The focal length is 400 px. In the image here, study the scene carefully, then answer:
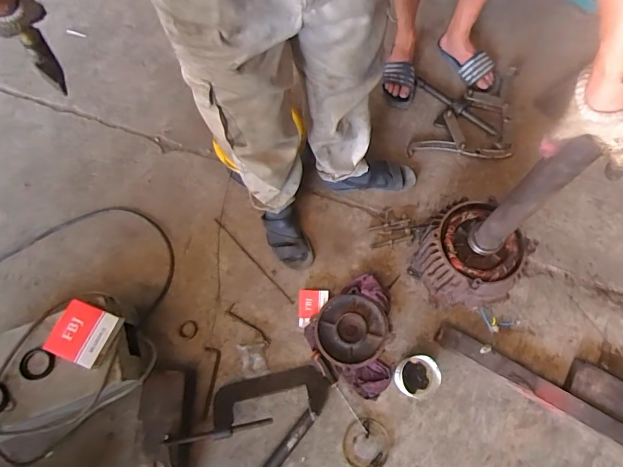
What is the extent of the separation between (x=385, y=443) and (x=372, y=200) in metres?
0.651

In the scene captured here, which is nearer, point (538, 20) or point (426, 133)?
point (426, 133)

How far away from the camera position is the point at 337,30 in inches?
24.11

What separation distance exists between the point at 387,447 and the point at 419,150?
0.821 m

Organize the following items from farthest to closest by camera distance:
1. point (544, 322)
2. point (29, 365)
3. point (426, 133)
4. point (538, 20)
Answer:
point (538, 20) → point (426, 133) → point (544, 322) → point (29, 365)

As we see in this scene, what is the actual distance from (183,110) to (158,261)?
0.493 metres

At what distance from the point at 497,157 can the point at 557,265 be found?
0.356 meters

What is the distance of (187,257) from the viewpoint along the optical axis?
1.149 metres

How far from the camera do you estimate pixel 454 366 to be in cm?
102.2

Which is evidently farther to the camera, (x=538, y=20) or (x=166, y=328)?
(x=538, y=20)

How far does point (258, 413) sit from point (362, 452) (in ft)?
0.908

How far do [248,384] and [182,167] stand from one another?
0.662 m

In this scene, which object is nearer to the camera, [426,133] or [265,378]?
[265,378]

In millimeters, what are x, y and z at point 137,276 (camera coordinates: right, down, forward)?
(-459, 115, 1097)

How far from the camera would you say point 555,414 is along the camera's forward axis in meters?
0.946

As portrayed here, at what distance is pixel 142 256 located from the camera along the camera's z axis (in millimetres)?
1126

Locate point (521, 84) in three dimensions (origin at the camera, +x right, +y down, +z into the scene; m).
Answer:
(0.677, -0.481, 1.239)

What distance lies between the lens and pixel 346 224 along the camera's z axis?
117.1cm

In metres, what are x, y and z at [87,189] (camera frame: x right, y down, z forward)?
(-0.660, -0.131, 1.239)

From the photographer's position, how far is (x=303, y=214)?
116.6cm

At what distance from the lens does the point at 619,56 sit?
35.0cm

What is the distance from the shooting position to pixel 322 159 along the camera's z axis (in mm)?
1017

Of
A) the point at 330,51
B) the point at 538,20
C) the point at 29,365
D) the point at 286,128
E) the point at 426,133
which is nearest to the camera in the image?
the point at 330,51
